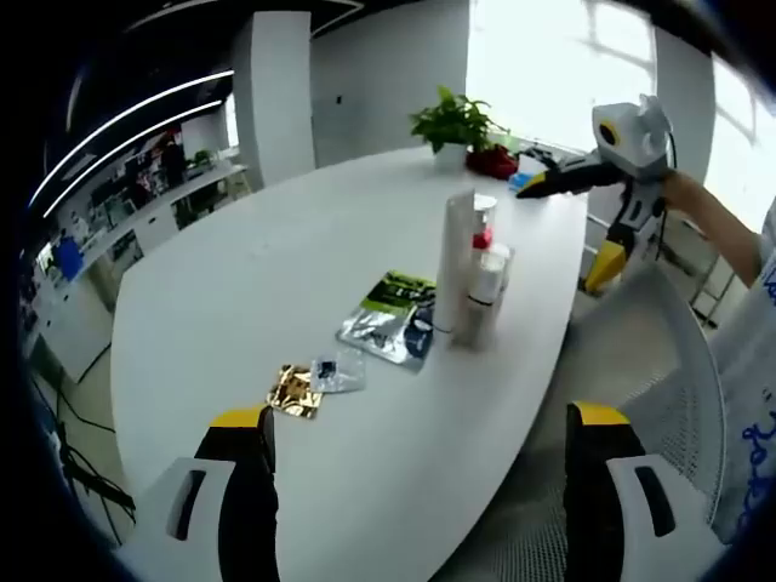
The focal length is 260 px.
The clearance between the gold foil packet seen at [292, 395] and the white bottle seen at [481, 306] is 0.17 m.
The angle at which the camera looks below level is 40°.
